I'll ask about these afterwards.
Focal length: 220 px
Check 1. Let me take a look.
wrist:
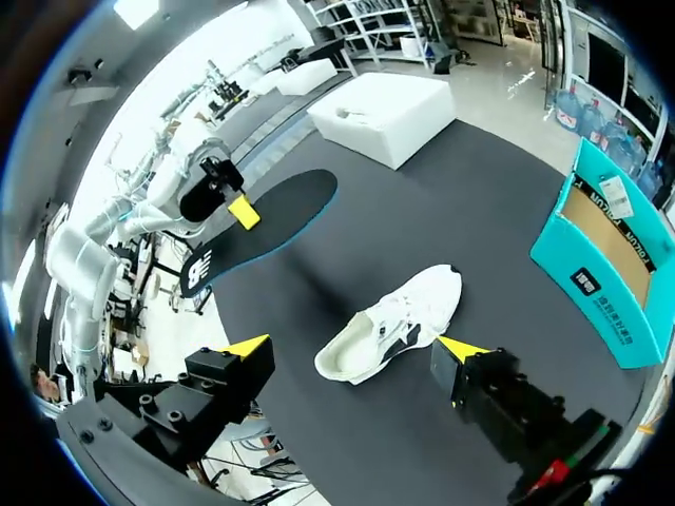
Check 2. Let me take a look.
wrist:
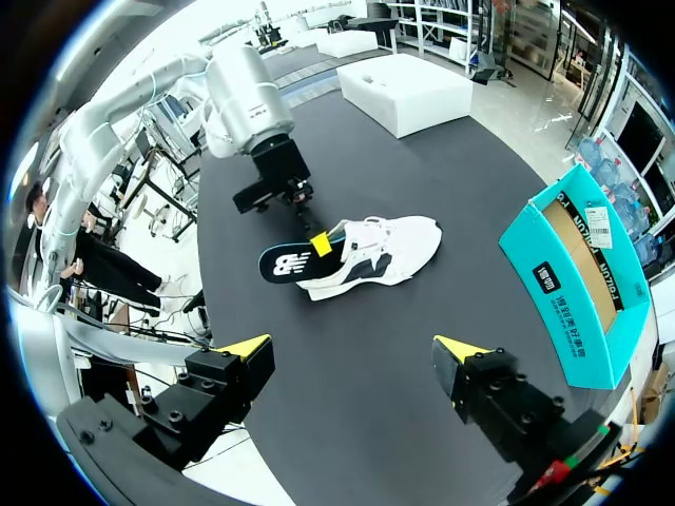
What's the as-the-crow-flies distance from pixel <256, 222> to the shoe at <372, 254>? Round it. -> 0.35 m
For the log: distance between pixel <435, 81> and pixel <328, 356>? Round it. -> 0.74 m
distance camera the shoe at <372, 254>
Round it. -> 0.36 m
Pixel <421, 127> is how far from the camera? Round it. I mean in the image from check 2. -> 0.55 m
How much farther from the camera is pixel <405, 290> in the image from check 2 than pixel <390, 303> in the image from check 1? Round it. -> 0.09 m
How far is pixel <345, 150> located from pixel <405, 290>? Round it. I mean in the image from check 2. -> 0.42 m
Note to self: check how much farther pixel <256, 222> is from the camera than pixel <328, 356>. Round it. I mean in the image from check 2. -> 0.15 m
